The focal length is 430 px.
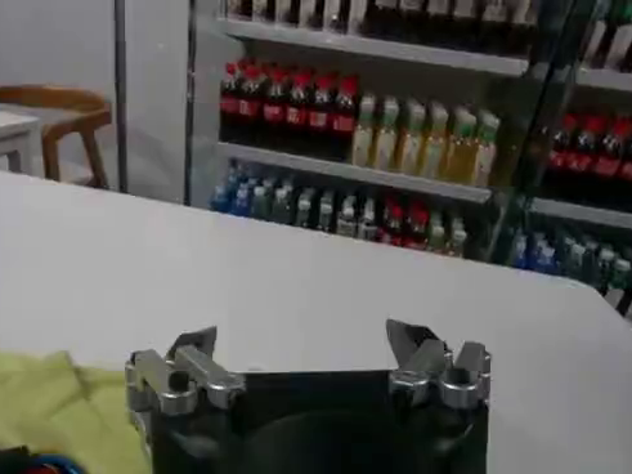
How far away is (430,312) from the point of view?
48.0cm

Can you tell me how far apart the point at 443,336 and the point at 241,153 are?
104.1 cm

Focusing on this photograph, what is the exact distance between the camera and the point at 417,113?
1262 millimetres

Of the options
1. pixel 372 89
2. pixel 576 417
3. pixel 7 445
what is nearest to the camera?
pixel 7 445

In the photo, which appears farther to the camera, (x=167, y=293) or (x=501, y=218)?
(x=501, y=218)

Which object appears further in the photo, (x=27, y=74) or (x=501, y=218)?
(x=27, y=74)

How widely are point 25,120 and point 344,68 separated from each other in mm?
1028

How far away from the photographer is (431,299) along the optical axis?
505 mm

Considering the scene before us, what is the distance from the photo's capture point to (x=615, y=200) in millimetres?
1288

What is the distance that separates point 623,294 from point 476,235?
19.42 inches

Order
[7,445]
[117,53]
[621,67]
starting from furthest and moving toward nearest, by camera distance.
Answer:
[117,53]
[621,67]
[7,445]

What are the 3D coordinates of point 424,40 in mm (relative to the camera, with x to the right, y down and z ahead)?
(306, -558, 1236)

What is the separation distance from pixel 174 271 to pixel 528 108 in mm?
1047

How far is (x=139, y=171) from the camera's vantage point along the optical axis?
2.081 meters

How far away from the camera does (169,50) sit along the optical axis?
184.2 cm

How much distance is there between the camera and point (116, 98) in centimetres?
194.2

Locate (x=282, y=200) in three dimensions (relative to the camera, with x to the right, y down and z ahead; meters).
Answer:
(-0.112, -0.119, 1.396)

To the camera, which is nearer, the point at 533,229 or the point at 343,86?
the point at 343,86

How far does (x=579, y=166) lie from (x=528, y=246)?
0.287m

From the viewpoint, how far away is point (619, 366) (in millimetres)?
439

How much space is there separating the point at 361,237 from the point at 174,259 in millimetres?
950

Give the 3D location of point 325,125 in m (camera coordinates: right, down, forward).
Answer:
(0.025, -0.337, 1.304)

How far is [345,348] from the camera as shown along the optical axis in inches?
15.66
